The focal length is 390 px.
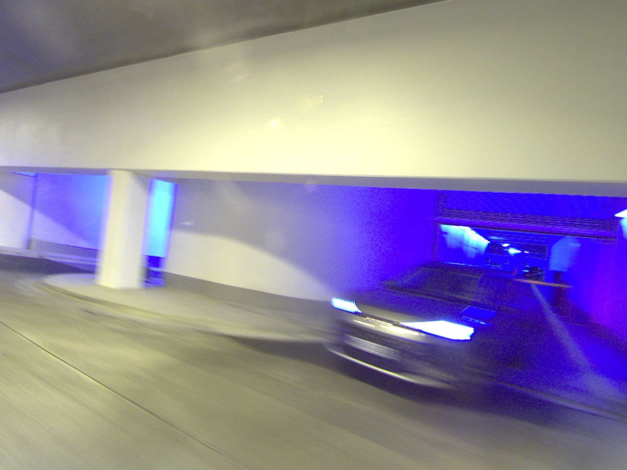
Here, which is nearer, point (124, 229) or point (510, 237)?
point (124, 229)

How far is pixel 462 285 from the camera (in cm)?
711

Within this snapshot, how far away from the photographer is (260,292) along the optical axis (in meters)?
7.88

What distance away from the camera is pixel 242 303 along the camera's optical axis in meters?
7.94

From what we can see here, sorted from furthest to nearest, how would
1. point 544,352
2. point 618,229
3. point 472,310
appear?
point 618,229 > point 544,352 > point 472,310

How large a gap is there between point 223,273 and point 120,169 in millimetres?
2837

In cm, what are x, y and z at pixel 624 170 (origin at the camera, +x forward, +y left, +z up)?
(357, -289, 58)

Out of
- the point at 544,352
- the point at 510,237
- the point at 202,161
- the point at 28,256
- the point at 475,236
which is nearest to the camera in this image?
the point at 202,161

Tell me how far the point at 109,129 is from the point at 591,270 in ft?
43.3

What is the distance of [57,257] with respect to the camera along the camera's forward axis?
1268cm

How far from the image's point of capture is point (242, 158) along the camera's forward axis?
6044mm

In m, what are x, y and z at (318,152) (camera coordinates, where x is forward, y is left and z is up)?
(5.34, -0.06, 1.08)

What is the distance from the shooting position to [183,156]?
6.76m

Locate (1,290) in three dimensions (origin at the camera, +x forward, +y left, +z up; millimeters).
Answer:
(7042, 5623, -959)

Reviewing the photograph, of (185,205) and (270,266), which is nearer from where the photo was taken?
(270,266)

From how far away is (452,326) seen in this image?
4247mm

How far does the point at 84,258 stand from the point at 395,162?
12513 millimetres

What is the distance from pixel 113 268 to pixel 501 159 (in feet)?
23.4

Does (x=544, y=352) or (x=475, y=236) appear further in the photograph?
(x=475, y=236)

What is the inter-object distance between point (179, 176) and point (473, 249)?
19.9m

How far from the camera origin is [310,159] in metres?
5.37

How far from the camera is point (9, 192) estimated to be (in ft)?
42.6

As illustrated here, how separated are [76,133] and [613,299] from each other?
41.4 ft
